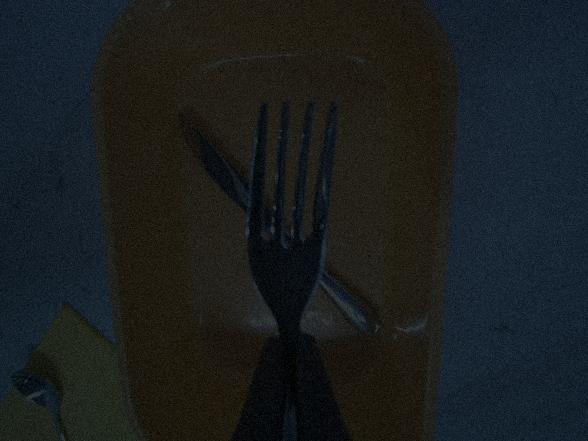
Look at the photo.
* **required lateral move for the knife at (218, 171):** left
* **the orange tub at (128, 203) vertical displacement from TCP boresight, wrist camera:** up by 1 cm
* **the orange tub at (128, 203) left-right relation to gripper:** left
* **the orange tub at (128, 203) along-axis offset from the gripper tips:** 7 cm
